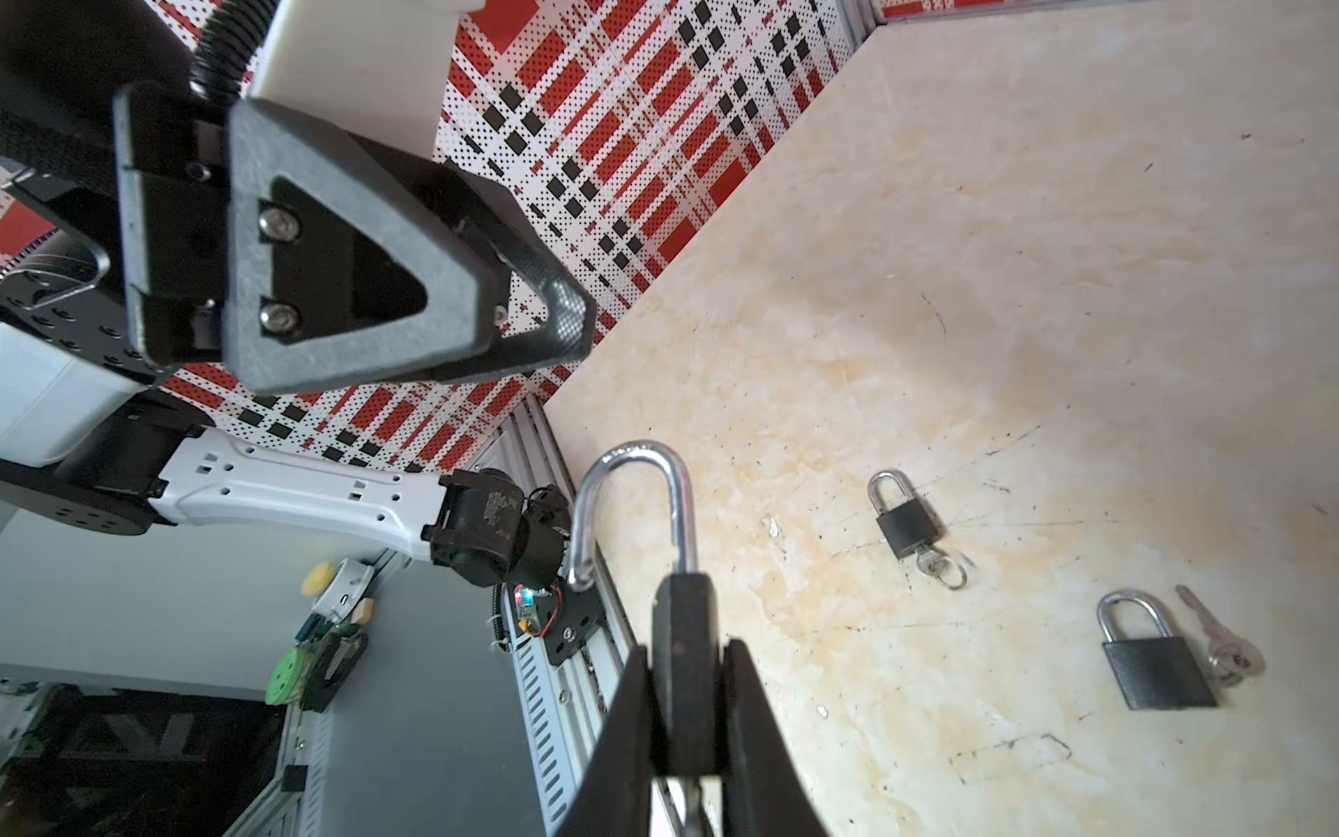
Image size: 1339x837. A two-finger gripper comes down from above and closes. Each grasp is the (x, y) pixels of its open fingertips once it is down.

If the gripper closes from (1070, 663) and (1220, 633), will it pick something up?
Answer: Yes

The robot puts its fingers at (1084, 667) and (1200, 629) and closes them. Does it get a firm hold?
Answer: Yes

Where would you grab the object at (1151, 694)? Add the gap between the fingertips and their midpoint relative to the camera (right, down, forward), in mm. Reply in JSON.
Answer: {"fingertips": [[1077, 654], [1218, 640]], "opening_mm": 56, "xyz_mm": [235, 113, 237]}

